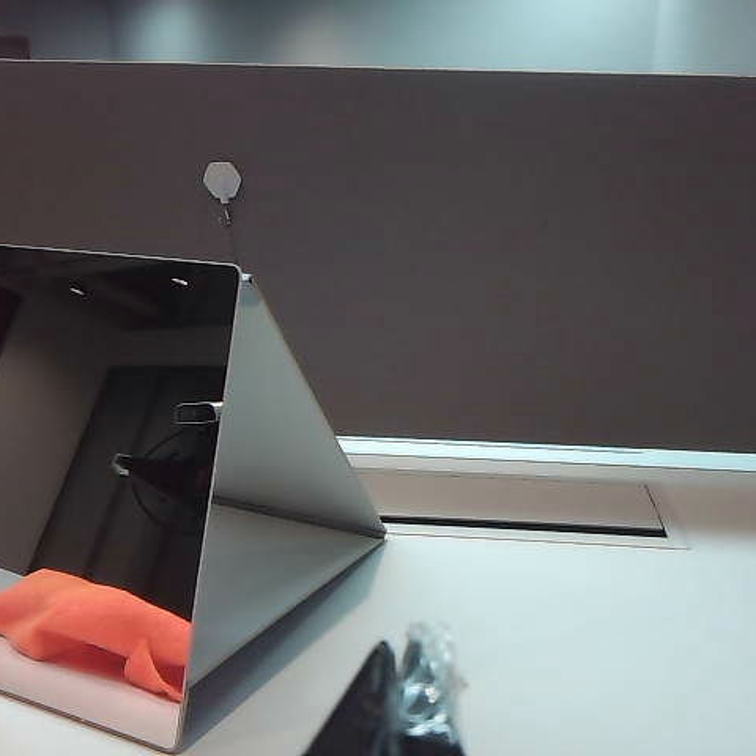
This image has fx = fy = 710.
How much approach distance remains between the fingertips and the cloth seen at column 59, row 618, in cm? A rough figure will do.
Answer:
About 17 cm.
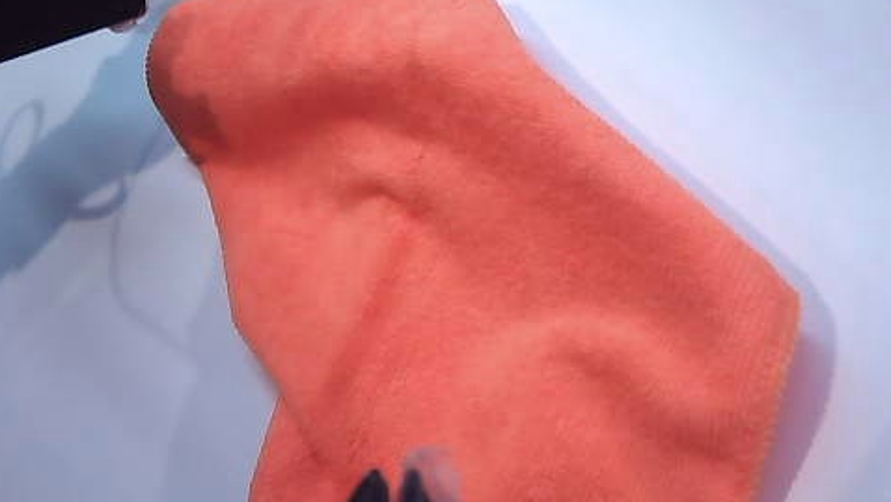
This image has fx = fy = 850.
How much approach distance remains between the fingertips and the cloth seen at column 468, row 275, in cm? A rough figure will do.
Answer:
About 16 cm.
